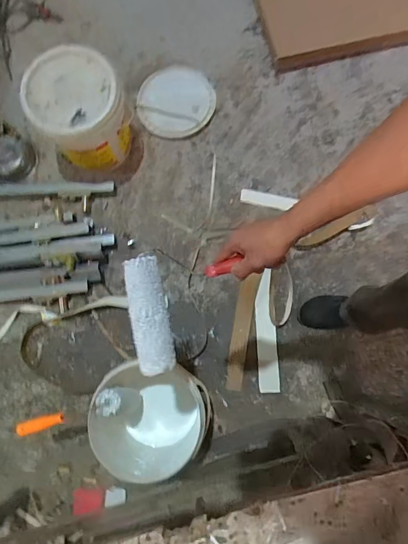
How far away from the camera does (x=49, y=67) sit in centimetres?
108.1

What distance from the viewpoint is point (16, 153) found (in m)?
1.341

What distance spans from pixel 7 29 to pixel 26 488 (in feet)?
5.280

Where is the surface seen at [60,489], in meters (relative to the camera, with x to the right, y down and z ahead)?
(-0.432, 0.658, 1.133)

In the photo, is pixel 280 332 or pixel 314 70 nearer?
pixel 280 332

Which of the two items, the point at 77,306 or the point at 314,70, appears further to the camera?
the point at 314,70

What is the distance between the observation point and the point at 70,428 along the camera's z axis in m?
1.180

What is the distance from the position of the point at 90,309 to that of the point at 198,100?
0.843 meters

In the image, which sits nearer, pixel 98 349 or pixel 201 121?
pixel 98 349

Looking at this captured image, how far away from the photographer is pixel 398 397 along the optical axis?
1.190 metres

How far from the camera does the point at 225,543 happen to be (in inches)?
13.87

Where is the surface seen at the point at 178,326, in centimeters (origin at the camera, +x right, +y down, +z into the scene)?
(-8.5, 18.1, 124.2)

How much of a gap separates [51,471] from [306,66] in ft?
5.384

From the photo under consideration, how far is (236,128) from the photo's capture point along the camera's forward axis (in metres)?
1.388

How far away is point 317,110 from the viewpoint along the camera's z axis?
1392 millimetres

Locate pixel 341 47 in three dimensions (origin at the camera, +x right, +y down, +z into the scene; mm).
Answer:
(494, -810, 1353)

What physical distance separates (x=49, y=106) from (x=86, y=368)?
79.2 cm

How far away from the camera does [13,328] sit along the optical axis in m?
1.243

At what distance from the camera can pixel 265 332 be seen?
1247mm

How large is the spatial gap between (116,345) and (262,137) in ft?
2.976

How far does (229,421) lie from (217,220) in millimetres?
662
